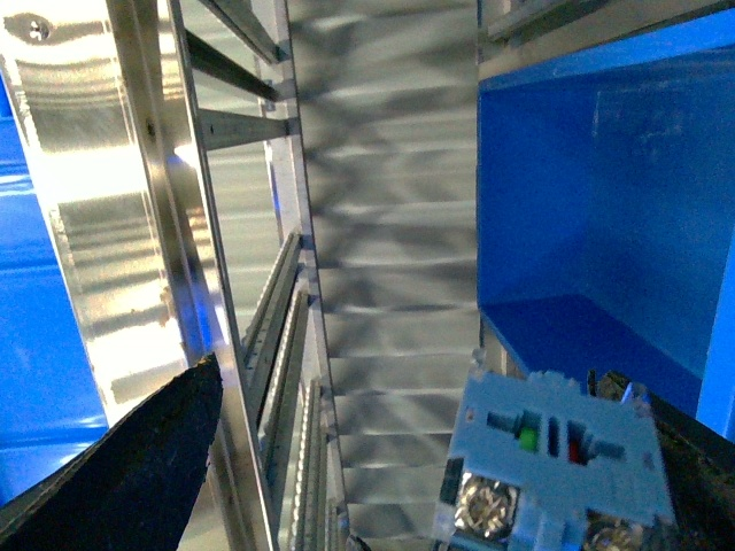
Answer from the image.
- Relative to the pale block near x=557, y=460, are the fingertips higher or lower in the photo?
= higher
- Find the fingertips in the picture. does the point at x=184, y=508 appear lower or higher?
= lower
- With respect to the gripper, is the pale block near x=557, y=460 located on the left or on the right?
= right
